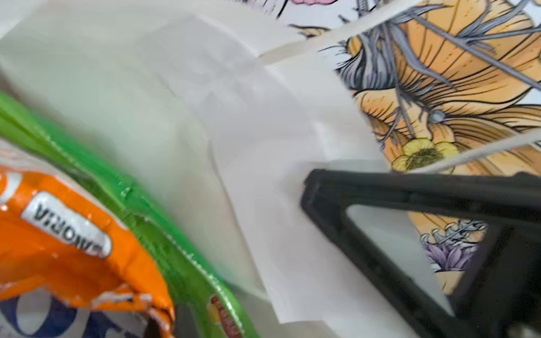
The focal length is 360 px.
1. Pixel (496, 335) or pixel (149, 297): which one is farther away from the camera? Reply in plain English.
Pixel (496, 335).
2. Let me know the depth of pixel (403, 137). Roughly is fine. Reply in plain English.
That's 461mm.
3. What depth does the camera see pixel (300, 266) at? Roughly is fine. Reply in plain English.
About 154mm from the camera.
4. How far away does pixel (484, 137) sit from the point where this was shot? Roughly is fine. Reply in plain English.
Its depth is about 446mm.
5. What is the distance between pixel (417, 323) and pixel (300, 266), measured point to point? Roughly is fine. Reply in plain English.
Somewhere around 39mm.
